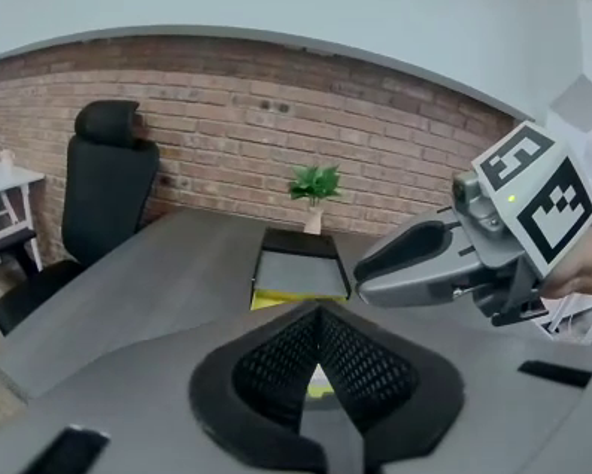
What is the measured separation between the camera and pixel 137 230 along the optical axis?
2.619ft

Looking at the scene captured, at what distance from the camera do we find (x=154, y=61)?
66.1 cm

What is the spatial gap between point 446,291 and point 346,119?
783 mm

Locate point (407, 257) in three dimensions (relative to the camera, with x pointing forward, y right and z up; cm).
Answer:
(22.0, 11.5, -2.4)

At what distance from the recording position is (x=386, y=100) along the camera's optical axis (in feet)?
2.354

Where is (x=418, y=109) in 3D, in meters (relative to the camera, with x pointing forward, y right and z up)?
(0.725, 0.495, 0.497)

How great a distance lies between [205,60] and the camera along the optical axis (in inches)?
26.16

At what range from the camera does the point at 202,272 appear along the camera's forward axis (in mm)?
578

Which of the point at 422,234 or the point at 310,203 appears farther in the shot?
the point at 310,203

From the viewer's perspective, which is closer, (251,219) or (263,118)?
(263,118)

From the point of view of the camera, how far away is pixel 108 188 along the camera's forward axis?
0.757m

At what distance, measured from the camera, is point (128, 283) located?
18.74 inches

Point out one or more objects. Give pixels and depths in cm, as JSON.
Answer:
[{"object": "brick wall", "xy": [209, 130], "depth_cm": 79.1}, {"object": "small potted plant", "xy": [315, 187], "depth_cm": 64.3}, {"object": "black office chair", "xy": [105, 184], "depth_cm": 75.4}]

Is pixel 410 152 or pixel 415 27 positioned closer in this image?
pixel 415 27

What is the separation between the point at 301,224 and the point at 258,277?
48.9 cm

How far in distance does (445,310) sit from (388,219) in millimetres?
503

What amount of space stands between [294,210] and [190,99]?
626 mm

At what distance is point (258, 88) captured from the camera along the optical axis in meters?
0.716
